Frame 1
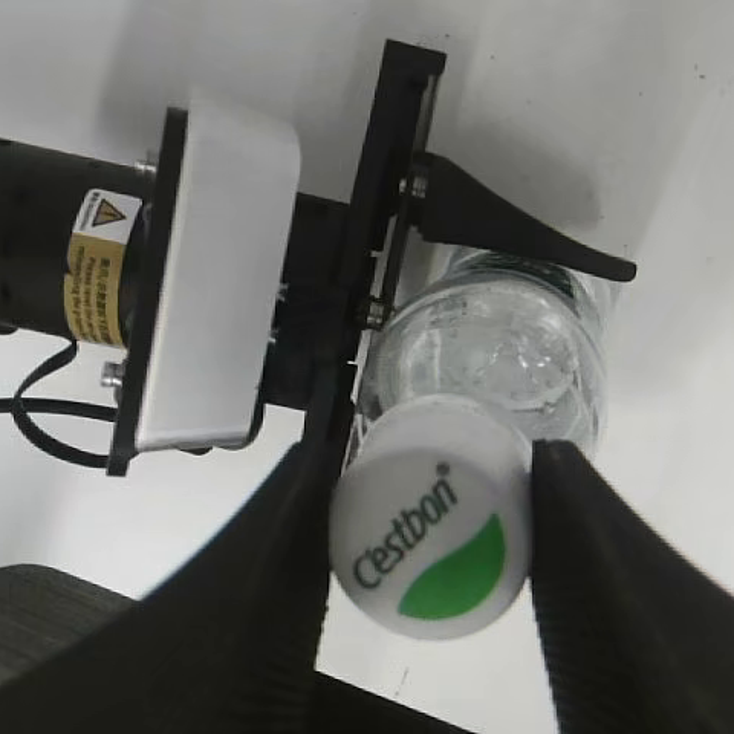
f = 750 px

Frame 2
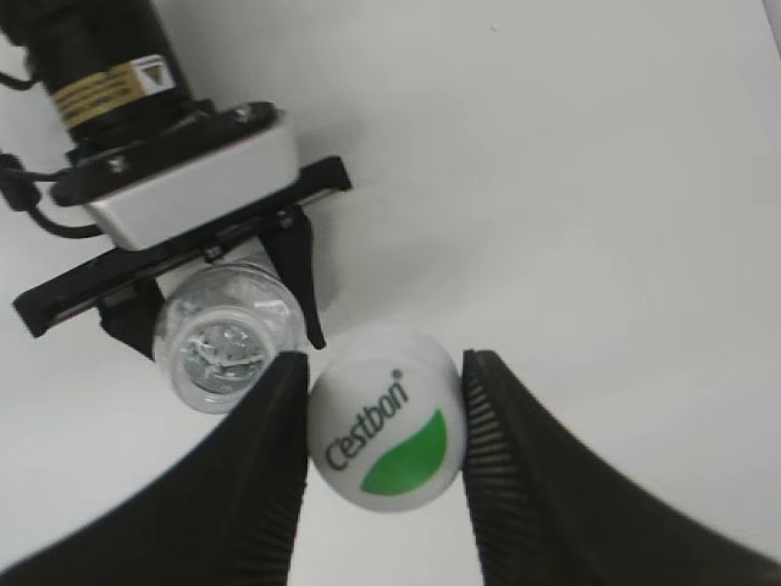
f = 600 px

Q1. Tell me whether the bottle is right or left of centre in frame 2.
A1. left

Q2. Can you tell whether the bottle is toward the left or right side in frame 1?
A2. right

